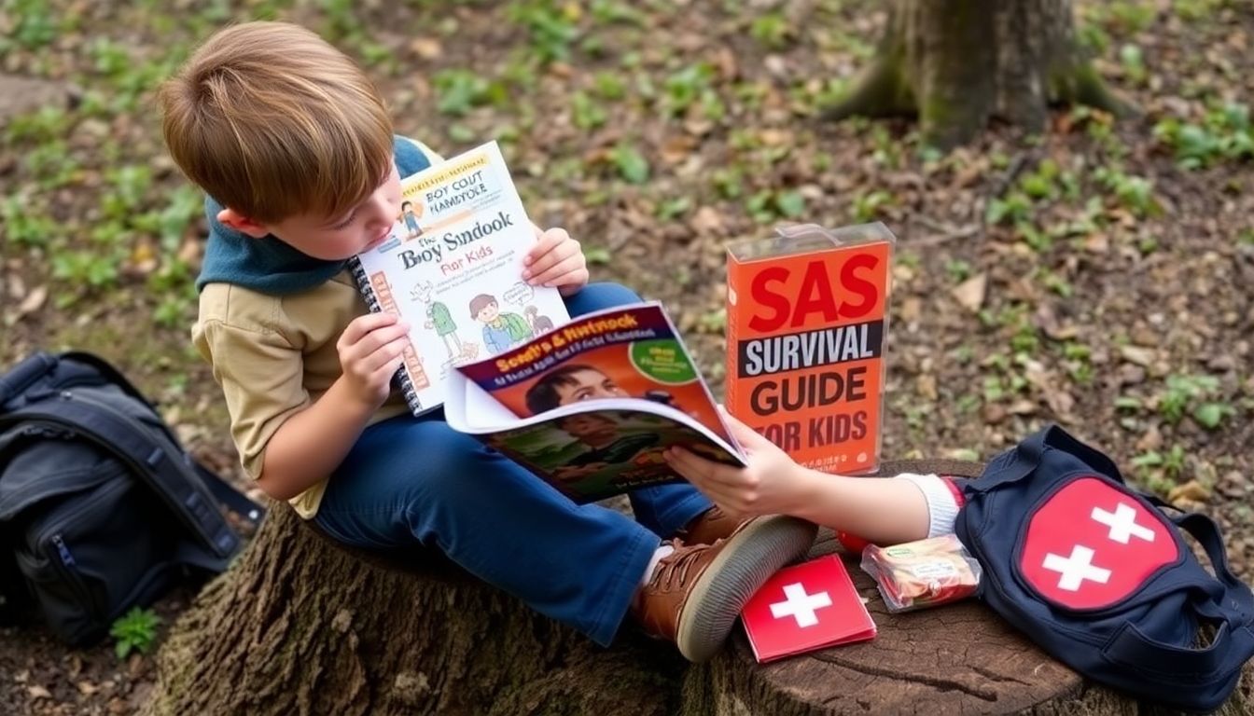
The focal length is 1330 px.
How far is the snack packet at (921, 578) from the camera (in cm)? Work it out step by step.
Endpoints: (873, 579), (980, 565)
True span ≈ 16.4 cm
Span in pixels = √((980 - 873)² + (579 - 565)²) = 108 px
Distance = focal length · true span / span in pixels = 1330 · 16.4 / 108 = 202.0 cm
